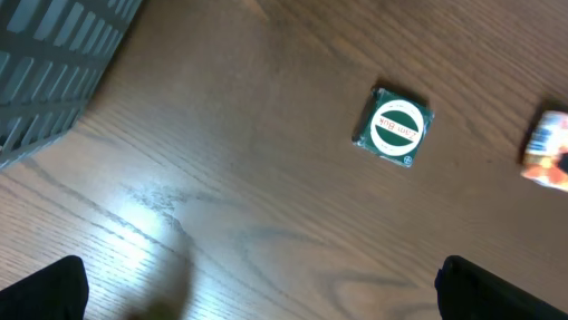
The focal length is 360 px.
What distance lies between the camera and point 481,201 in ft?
1.409

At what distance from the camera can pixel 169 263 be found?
383mm

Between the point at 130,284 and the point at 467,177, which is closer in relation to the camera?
the point at 130,284

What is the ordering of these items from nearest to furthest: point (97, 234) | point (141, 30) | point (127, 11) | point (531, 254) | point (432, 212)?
point (127, 11) < point (141, 30) < point (97, 234) < point (432, 212) < point (531, 254)

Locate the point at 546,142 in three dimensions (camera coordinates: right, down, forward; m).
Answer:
(0.283, -0.020, 0.408)

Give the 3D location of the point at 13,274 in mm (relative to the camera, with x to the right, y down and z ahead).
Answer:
(-282, 120, 358)

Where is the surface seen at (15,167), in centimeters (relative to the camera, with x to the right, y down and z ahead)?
(-27.0, 0.8, 34.3)

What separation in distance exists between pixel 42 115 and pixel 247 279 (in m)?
0.261

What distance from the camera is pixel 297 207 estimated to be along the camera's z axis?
15.58 inches

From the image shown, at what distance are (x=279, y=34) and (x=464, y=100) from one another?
216mm

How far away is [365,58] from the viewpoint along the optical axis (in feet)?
1.259

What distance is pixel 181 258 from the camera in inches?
15.11

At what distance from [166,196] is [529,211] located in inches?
16.31

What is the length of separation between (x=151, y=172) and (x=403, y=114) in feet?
0.857

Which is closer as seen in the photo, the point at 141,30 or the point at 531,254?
the point at 141,30

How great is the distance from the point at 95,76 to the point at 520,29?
441 millimetres

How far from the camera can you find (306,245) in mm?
404

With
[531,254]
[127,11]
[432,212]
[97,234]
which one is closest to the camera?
[127,11]

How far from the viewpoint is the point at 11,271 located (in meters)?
0.357

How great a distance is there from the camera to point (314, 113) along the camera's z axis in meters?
0.384

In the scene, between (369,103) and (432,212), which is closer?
(369,103)

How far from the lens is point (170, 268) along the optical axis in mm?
384

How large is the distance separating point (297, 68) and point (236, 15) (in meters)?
0.082
